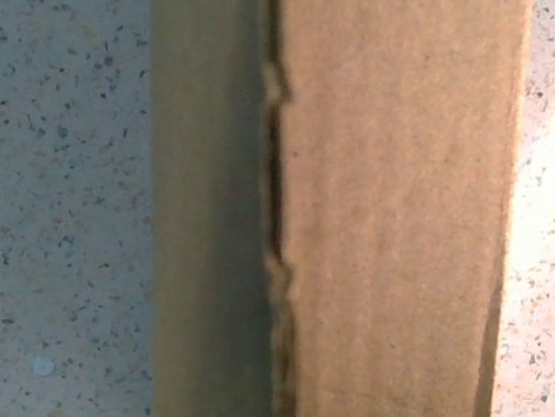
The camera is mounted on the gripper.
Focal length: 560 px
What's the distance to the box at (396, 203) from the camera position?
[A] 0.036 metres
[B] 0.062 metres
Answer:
B
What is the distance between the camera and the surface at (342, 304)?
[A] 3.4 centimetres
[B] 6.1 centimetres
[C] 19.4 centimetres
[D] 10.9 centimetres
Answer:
B
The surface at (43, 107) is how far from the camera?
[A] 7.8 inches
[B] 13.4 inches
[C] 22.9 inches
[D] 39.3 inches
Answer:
A
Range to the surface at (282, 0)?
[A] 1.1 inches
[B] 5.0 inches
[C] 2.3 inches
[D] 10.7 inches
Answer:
C
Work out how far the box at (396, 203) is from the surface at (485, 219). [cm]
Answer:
1.1 centimetres.
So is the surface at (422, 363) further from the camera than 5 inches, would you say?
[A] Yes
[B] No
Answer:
B
